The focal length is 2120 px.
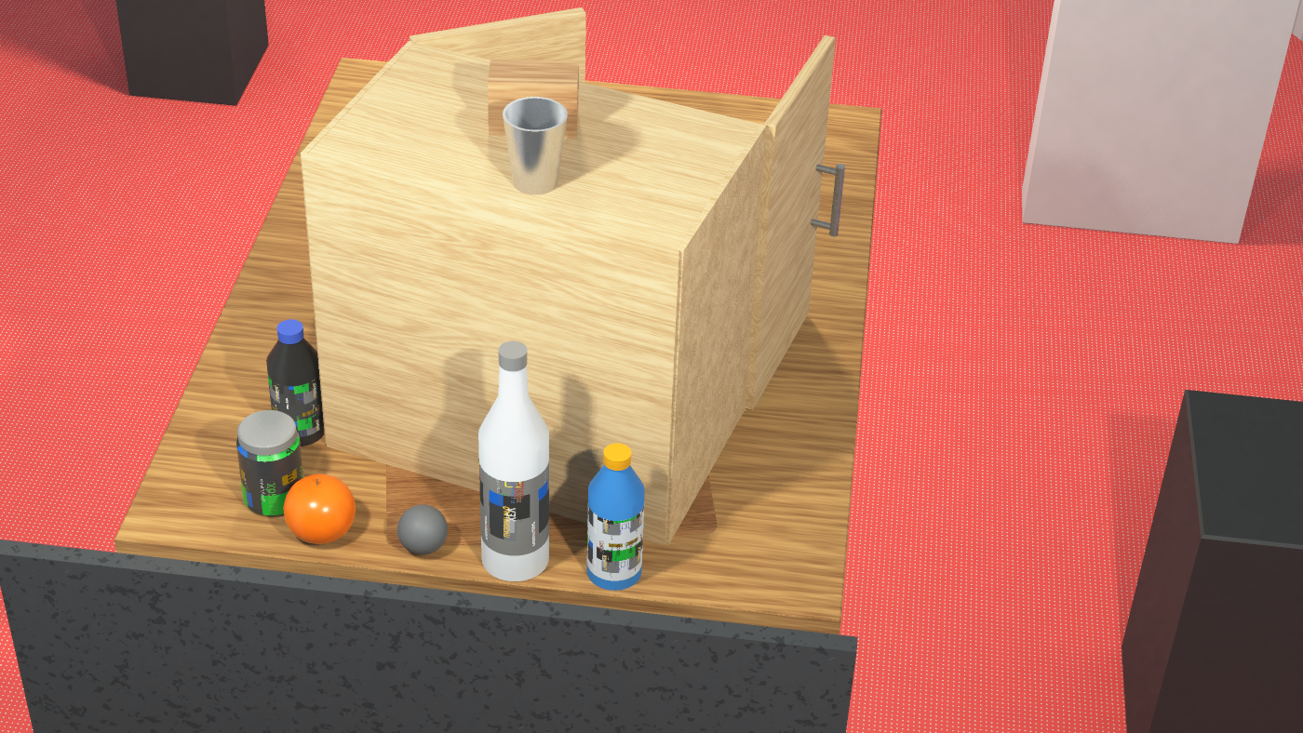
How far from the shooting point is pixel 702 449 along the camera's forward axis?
2.458 m

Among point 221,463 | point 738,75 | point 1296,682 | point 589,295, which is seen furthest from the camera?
point 738,75

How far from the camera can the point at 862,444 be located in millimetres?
3822

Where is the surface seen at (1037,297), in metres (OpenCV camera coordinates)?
(0.761, -0.137, 4.183)

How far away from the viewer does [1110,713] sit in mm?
3336

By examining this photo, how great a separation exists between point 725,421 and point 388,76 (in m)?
0.567

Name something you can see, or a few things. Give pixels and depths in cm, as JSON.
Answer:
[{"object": "block", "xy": [532, 84], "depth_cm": 227.8}, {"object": "ball", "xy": [423, 529], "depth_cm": 236.1}]

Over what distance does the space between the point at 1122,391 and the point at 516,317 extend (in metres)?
1.959

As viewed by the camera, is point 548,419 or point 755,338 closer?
point 548,419

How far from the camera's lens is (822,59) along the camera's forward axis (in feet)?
8.112

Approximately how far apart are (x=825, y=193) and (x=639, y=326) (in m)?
0.820

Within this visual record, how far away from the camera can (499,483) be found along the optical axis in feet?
7.482

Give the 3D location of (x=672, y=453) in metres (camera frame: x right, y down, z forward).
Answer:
(0.023, 0.096, 2.336)

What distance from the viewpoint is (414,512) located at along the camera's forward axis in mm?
2371

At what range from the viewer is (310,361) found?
2477 mm

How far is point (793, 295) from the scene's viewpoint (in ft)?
8.710

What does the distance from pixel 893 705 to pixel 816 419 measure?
88.5cm

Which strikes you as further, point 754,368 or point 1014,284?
point 1014,284
